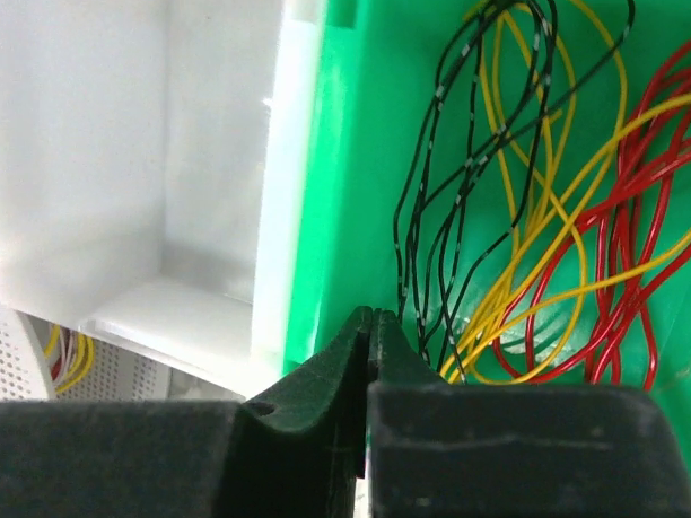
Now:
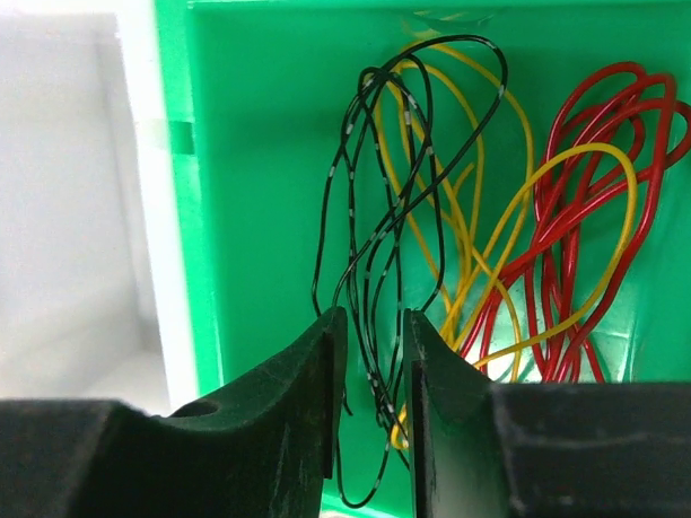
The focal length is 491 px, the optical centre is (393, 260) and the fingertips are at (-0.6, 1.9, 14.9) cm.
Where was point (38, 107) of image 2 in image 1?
out of view
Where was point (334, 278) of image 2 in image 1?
[407, 206]
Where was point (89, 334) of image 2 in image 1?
[113, 247]
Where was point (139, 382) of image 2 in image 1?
[155, 305]
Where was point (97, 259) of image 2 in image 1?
[135, 166]
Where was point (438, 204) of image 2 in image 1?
[537, 142]
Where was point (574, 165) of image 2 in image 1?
[663, 123]
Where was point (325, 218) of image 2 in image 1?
[422, 140]
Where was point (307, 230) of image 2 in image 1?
[403, 149]
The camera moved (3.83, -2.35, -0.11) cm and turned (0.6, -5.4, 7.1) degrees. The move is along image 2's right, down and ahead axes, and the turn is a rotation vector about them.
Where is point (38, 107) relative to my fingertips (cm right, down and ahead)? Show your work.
Same point in image 1: out of view, so can't triangulate
Depth by eye ~ 18.4 cm
Right of the camera ~ -13.5 cm
Down from the camera ~ -5.8 cm
Offset = (right, down, depth) - fingertips = (-13.5, -5.8, 18.4) - (-0.6, 1.9, 14.9) = (-12.9, -7.7, 3.5) cm
Is that point where the fingertips would close? no
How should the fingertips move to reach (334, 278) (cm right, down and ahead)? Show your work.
Same point in image 1: (407, 206)
Lens distortion: small
Corrected for the turn = (407, 206) rotated by (-0.6, 5.4, -7.1) degrees = (447, 207)
Shift in x = 447 - 334 = 113 px
Pixels from centre = 447 - 393 = 54 px
Depth = (focal length * move right - pixels from centre * move ahead) / shift = (491 * 3.83 - 54 * (-0.11)) / 113 = (1880.53 - (-5.94)) / 113 = 1886.47 / 113 = 16.7 cm
Right of the camera = (x - centre x) * depth / focal length = (334 - 393) * 16.7 / 491 = -2.0 cm
Down from the camera = (y - centre y) * depth / focal length = (278 - 260) * 16.7 / 491 = 0.6 cm
Offset = (right, down, depth) - fingertips = (-2.0, 0.6, 16.7) - (-0.6, 1.9, 14.9) = (-1.4, -1.3, 1.8) cm
Is that point where the fingertips would close? no
